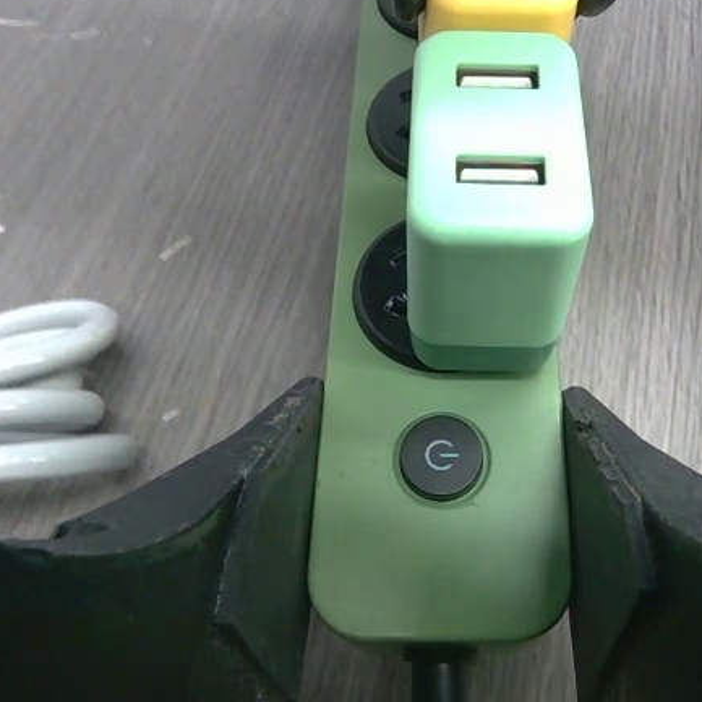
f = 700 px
If the teal USB plug gets towed away from the middle of the image, which side goes last, left or right?
A: left
B: right
Answer:
A
If this photo were cropped to just its right half, would most of the teal USB plug survive the crop?
A: yes
B: no
Answer:
A
If a scanner read this picture from top to bottom, which of the teal USB plug or the black power button near x=443, y=446 would get scanned first?
A: the black power button
B: the teal USB plug
Answer:
B
